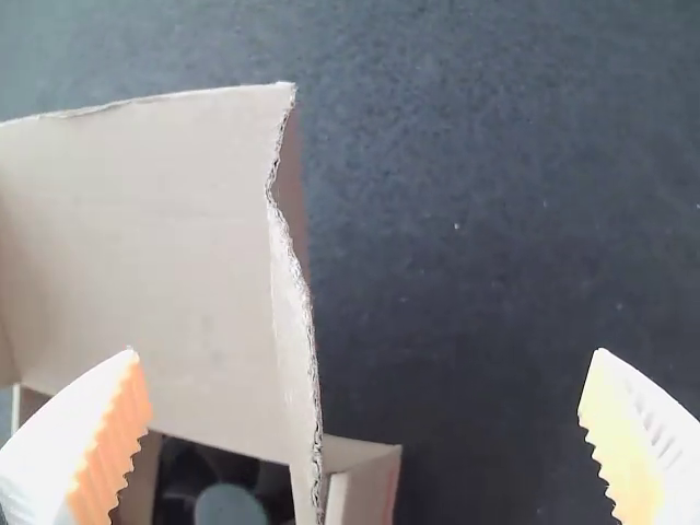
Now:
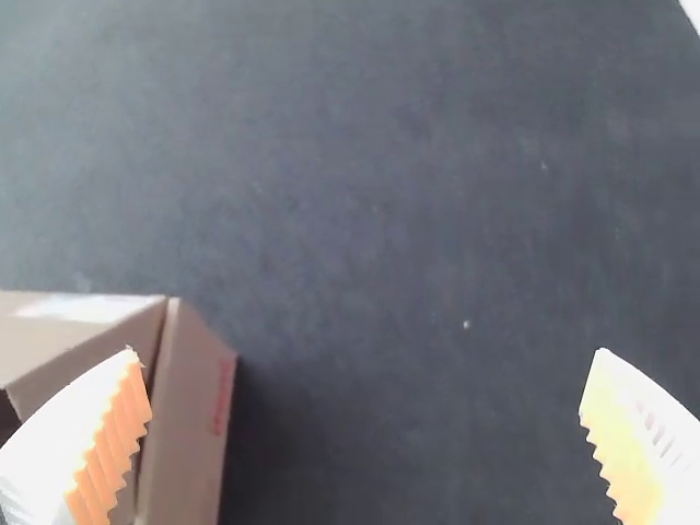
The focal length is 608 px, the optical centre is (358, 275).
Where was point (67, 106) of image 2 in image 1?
[167, 28]
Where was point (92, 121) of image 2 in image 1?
[204, 59]
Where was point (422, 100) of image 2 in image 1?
[684, 128]
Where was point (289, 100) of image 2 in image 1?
[503, 81]
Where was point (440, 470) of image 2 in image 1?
out of view
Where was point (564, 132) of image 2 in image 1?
out of view
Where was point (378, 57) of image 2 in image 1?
[626, 38]
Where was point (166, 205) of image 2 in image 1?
[321, 225]
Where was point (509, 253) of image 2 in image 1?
out of view
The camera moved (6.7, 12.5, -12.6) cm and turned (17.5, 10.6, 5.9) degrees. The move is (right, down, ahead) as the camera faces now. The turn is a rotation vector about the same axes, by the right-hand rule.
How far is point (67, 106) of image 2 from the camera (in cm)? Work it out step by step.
In image 1: (167, 28)
Lens distortion: too large to triangulate
Depth by eye ~ 50.8 cm
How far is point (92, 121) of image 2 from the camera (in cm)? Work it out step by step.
In image 1: (204, 59)
Lens distortion: too large to triangulate
Depth by eye ~ 48.7 cm
